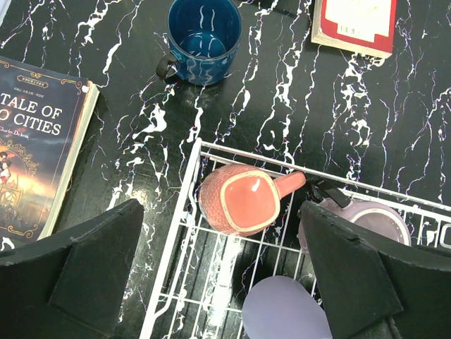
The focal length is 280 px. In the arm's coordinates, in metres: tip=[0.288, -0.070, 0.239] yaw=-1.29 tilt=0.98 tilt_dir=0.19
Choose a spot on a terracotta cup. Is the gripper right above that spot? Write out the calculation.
Terracotta cup: at (240, 197)
Going straight down, the gripper lands at: (209, 205)
Offset right in the picture ≈ 0.025 m
Offset up in the picture ≈ 0.007 m
Picture right, in the arm's axes = (cos(yaw), sin(yaw)) = (cos(-1.29), sin(-1.29)) = (0.277, -0.961)
Picture up, in the arm's axes = (-sin(yaw), cos(yaw)) = (0.961, 0.277)
Move = offset right × picture right + offset up × picture up = 0.025 × (0.277, -0.961) + 0.007 × (0.961, 0.277) = (0.014, -0.022) m
New position = tip + move = (0.288, -0.070) + (0.014, -0.022) = (0.302, -0.092) m
Length of the move = √(0.014² + (-0.022)²) = 0.026 m
Lined up (within 0.02 m)? 0.026 ≥ 0.02, so no
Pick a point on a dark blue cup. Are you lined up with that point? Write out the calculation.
Dark blue cup: at (204, 27)
Going straight down, the gripper lands at: (209, 205)
Offset right in the picture ≈ -0.004 m
Offset up in the picture ≈ 0.239 m
Picture right, in the arm's axes = (cos(yaw), sin(yaw)) = (cos(-1.29), sin(-1.29)) = (0.277, -0.961)
Picture up, in the arm's axes = (-sin(yaw), cos(yaw)) = (0.961, 0.277)
Move = offset right × picture right + offset up × picture up = -0.004 × (0.277, -0.961) + 0.239 × (0.961, 0.277) = (0.229, 0.070) m
New position = tip + move = (0.288, -0.070) + (0.229, 0.070) = (0.517, 0.000) m
Length of the move = √(0.229² + 0.070²) = 0.239 m
Lined up (within 0.02 m)? 0.239 ≥ 0.02, so no
